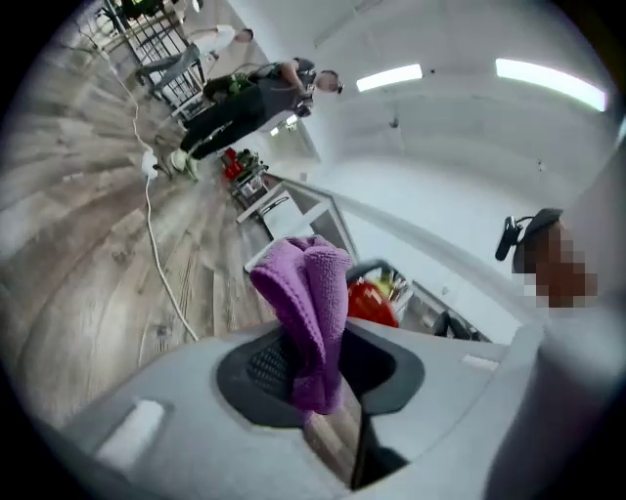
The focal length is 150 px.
Work out how far the spot at pixel (276, 212) is from the cloth at pixel (309, 292). Tell me briefly.
The spot at pixel (276, 212) and the cloth at pixel (309, 292) are 11.2 ft apart.

Is the cloth at pixel (309, 292) at less than 0.58 ft from the camera? True or false?
True.

What's the range from the camera to the spot at pixel (376, 169)? Tell me briefly.
The camera sees the spot at pixel (376, 169) at a depth of 7.9 ft.

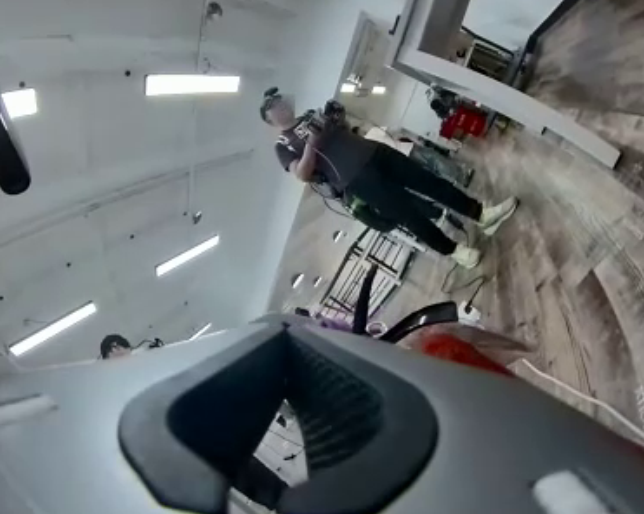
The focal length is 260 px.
Work out how far the spot at pixel (177, 309) is from the extinguisher at pixel (466, 356). Tell me briefly.
The spot at pixel (177, 309) and the extinguisher at pixel (466, 356) are 22.3 ft apart.

Is the spot at pixel (177, 309) at less than 40 ft from the camera? True or false?
True.

What's the range from the camera to the extinguisher at pixel (466, 356)? Tell me briefly.
The camera sees the extinguisher at pixel (466, 356) at a depth of 0.6 ft.

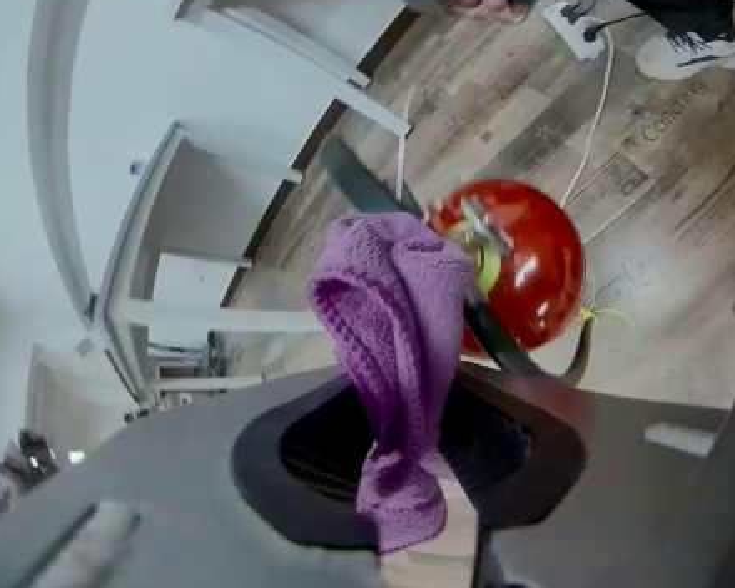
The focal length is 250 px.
Work out how far the spot at pixel (475, 114) is from the spot at pixel (176, 189). Tell me briefly.
The spot at pixel (475, 114) and the spot at pixel (176, 189) are 4.8 ft apart.

Is the spot at pixel (557, 32) at less than 0.46 ft from the camera? True or false?
False.

What's the range from the camera to the spot at pixel (204, 273)? Tell me briefly.
The camera sees the spot at pixel (204, 273) at a depth of 6.1 ft.

